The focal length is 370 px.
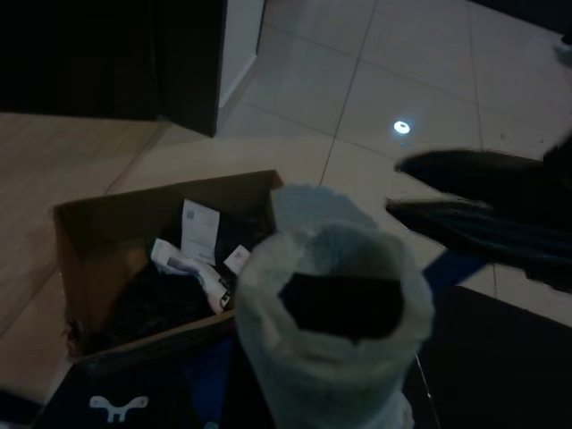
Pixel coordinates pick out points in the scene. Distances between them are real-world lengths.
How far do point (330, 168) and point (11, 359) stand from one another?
78.4cm

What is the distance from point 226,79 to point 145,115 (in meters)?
0.235

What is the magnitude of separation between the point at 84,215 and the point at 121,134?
346 mm

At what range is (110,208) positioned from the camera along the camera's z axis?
645mm

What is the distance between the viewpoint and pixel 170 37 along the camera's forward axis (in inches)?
30.84

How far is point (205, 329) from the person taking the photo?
56.5 centimetres

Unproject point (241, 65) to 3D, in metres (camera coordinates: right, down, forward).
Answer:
(-0.124, -0.414, 0.986)

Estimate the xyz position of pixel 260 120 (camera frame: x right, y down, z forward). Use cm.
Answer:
(-7.6, -27.6, 103.8)

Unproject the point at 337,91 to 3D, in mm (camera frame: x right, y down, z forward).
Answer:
(171, -415, 1197)

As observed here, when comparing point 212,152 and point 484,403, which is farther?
point 212,152

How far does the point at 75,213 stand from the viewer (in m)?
0.620

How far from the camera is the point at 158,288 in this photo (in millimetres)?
636

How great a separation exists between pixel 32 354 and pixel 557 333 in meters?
1.072

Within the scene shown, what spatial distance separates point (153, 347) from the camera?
21.50 inches

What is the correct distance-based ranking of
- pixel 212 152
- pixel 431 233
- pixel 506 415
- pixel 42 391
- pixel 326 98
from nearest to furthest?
pixel 431 233
pixel 42 391
pixel 506 415
pixel 212 152
pixel 326 98

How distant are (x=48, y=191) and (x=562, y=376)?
1.178 metres

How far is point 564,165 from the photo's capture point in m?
0.193

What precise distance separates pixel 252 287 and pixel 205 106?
87.1cm

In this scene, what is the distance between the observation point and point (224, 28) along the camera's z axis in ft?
2.454

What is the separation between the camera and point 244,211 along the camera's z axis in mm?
781

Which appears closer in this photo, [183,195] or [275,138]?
[183,195]

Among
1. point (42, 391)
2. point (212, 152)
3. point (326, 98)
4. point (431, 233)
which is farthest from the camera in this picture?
point (326, 98)
